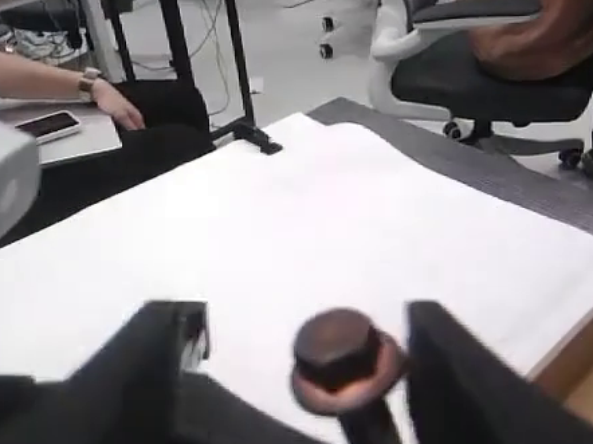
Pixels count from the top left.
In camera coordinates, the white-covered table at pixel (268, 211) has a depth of 63.4 cm.
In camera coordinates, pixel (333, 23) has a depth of 305.9 cm.
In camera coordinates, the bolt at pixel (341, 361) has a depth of 11.4 cm.
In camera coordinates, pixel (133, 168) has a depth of 109.1 cm.
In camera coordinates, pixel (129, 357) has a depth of 9.5 cm.
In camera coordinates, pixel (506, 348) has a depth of 46.7 cm.
